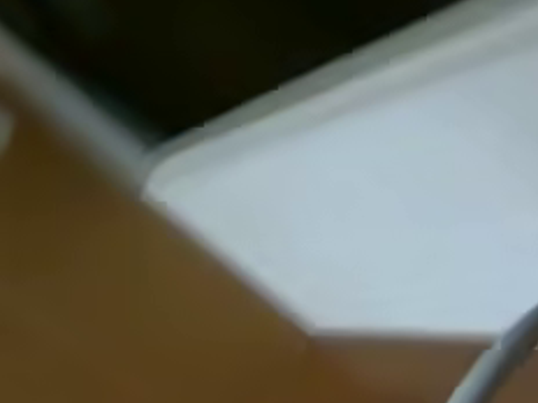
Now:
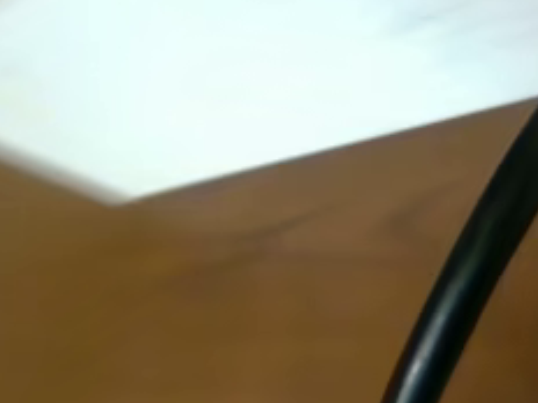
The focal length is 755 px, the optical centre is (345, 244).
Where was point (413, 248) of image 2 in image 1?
out of view
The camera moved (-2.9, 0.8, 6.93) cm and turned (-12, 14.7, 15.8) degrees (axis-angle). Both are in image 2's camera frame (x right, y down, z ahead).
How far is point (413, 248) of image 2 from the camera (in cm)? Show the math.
In image 1: out of view, so can't triangulate
Depth ~ 72.2 cm
